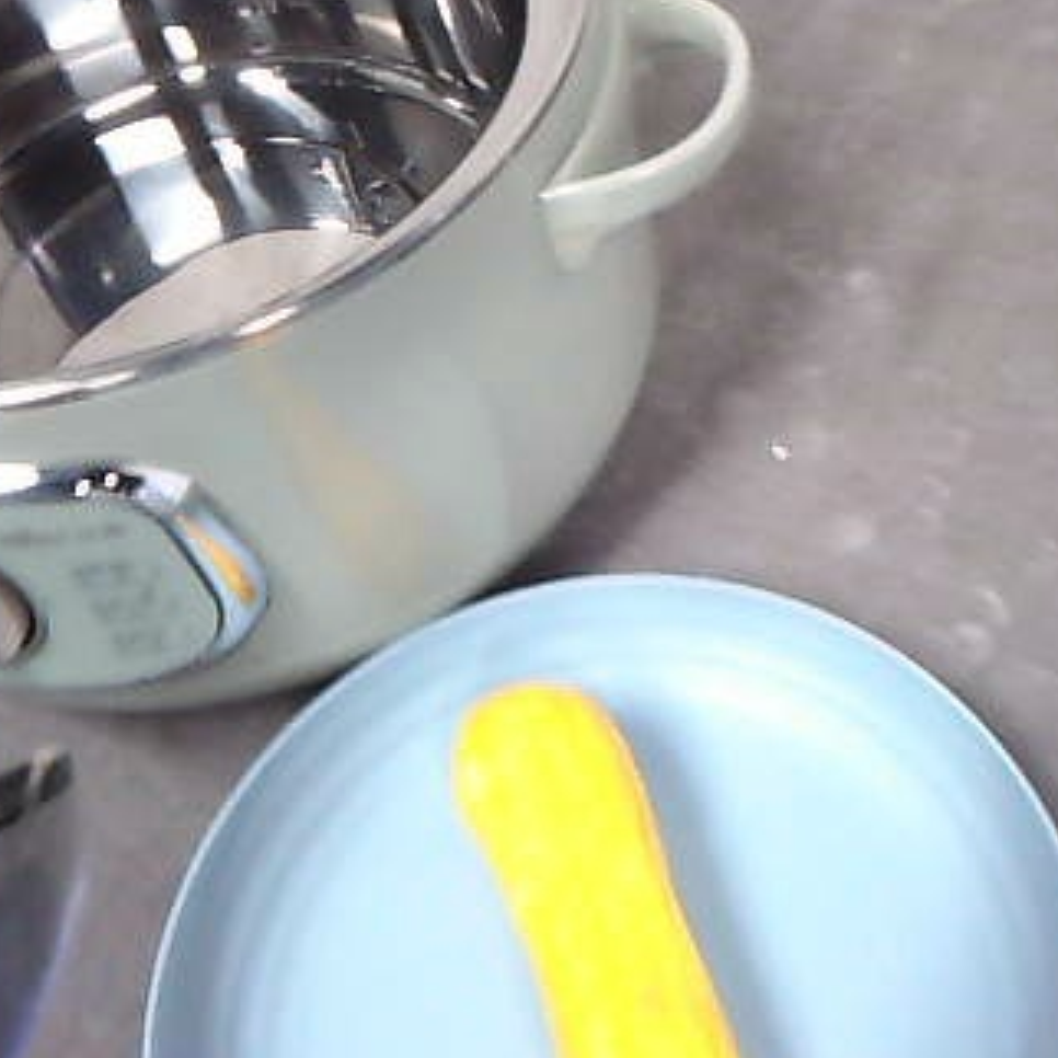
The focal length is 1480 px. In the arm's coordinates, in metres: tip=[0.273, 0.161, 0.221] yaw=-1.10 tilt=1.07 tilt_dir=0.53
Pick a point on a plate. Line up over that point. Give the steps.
Plate: pixel (911, 878)
Where the gripper would land: below the picture
Gap right in the picture ≈ 0.052 m
Gap up in the picture ≈ 0.085 m
Picture right, in the arm's axes = (cos(yaw), sin(yaw)) = (cos(-1.10), sin(-1.10)) = (0.454, -0.891)
Picture up, in the arm's axes = (-sin(yaw), cos(yaw)) = (0.891, 0.454)
Move = gap right × picture right + gap up × picture up = 0.052 × (0.454, -0.891) + 0.085 × (0.891, 0.454) = (0.099, -0.008) m
Target = tip + move = (0.273, 0.161) + (0.099, -0.008) = (0.372, 0.153) m
Length of the move = √(0.099² + (-0.008)²) = 0.099 m
Already lined up (within 0.02 m)? 0.099 ≥ 0.02, so no
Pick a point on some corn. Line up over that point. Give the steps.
Corn: pixel (612, 938)
Where the gripper would land: below the picture
Gap right in the picture ≈ -0.013 m
Gap up in the picture ≈ 0.060 m
Picture right, in the arm's axes = (cos(yaw), sin(yaw)) = (cos(-1.10), sin(-1.10)) = (0.454, -0.891)
Picture up, in the arm's axes = (-sin(yaw), cos(yaw)) = (0.891, 0.454)
Move = gap right × picture right + gap up × picture up = -0.013 × (0.454, -0.891) + 0.060 × (0.891, 0.454) = (0.048, 0.039) m
Target = tip + move = (0.273, 0.161) + (0.048, 0.039) = (0.321, 0.200) m
Length of the move = √(0.048² + 0.039²) = 0.062 m
Already lined up (within 0.02 m)? 0.062 ≥ 0.02, so no
